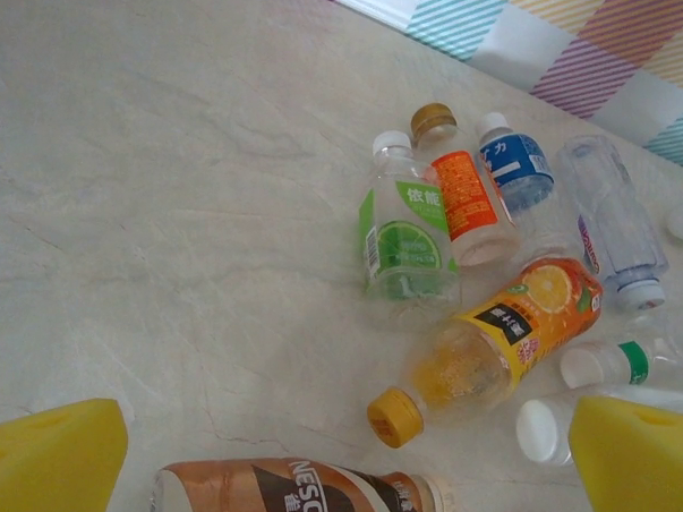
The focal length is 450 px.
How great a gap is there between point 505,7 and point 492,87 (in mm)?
85

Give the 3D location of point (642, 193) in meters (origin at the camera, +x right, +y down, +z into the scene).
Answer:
(0.356, -0.074, 0.519)

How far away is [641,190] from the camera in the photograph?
51.9 cm

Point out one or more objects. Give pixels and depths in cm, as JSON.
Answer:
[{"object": "brown coffee bottle", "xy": [295, 494], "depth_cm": 20.7}, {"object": "scattered bottles", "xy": [492, 343], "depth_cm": 27.5}]

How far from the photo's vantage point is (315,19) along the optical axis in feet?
1.59

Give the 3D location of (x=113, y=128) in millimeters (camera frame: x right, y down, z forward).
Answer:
(-174, -98, 338)

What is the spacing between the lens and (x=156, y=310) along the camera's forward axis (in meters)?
0.28

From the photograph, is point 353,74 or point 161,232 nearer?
point 161,232

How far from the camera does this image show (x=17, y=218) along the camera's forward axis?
0.930ft

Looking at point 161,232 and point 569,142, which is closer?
point 161,232

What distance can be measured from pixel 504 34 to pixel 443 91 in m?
0.10

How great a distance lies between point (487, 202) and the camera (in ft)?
1.10

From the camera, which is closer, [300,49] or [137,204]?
[137,204]

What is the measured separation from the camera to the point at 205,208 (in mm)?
329

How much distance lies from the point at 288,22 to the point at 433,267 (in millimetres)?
329

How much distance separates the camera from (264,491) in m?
0.20

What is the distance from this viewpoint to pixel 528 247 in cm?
35.2

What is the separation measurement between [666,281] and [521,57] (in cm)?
29.7
